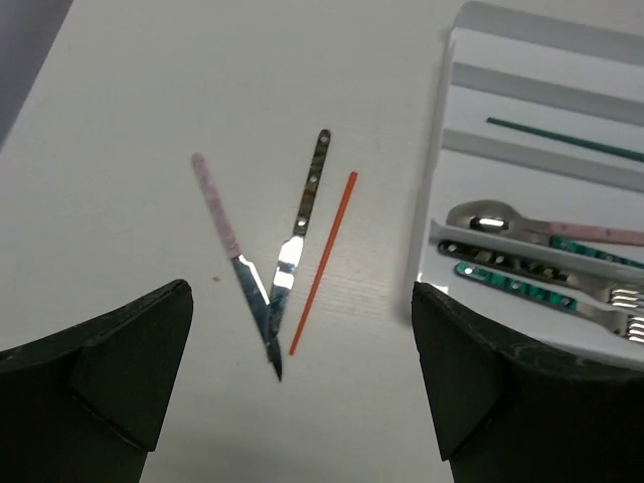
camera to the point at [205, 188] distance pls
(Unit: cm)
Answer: Roughly 39.0 cm
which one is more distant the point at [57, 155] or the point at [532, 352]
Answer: The point at [57, 155]
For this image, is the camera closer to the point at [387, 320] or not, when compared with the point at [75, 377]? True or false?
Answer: False
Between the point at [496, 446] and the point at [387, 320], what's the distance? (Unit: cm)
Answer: Roughly 29.1 cm
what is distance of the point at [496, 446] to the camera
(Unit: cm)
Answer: Roughly 7.9 cm
